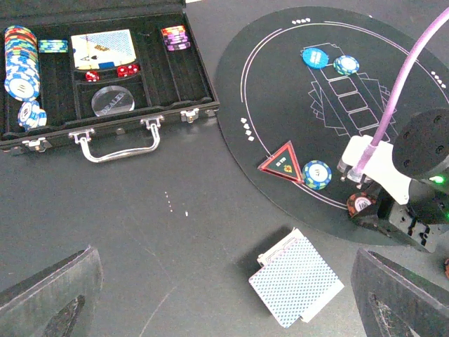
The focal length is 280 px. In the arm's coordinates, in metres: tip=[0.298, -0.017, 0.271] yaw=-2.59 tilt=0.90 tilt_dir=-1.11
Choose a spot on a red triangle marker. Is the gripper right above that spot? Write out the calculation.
Red triangle marker: at (283, 165)
Spot straight below the gripper: (201, 292)
Offset right in the image ≈ 0.111 m
Offset up in the image ≈ 0.174 m
Image right, in the arm's axes = (cos(yaw), sin(yaw)) = (cos(-2.59), sin(-2.59)) = (-0.852, -0.524)
Image up, in the arm's axes = (-sin(yaw), cos(yaw)) = (0.524, -0.852)
Move = offset right * image right + offset up * image up = 0.111 * (-0.852, -0.524) + 0.174 * (0.524, -0.852) = (-0.003, -0.206) m
Goal = tip + move = (0.298, -0.017) + (-0.003, -0.206) = (0.295, -0.223) m
Distance to move = sqrt((-0.003)^2 + (-0.206)^2) = 0.206 m
Lined up (within 0.02 m)? 0.206 >= 0.02, so no
